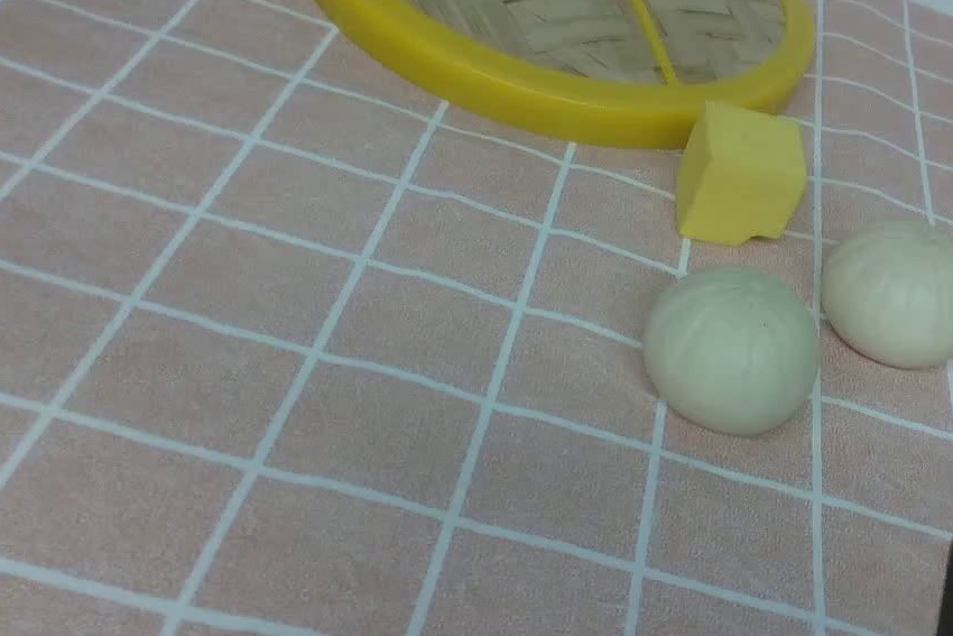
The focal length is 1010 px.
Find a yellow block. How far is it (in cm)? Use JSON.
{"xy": [742, 162], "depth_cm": 33.5}
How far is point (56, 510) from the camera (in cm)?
22.3
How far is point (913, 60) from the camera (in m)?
0.48
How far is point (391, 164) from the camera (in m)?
0.34
